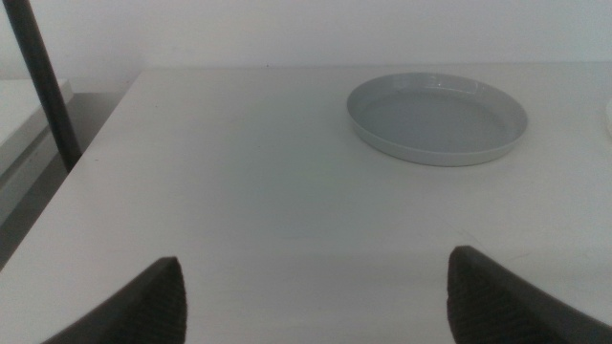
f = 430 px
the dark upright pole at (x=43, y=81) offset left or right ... left by 24.3cm
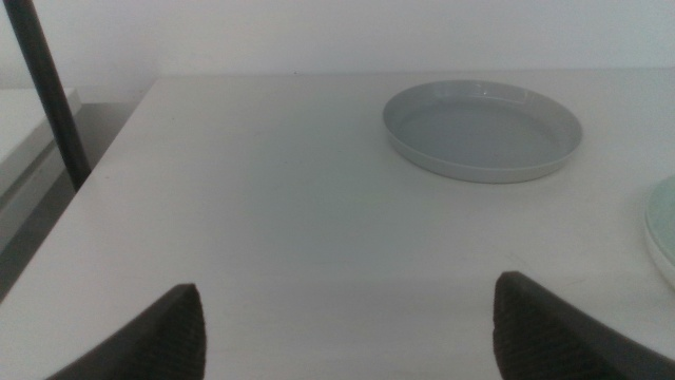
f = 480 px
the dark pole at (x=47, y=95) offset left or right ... left by 24.4cm
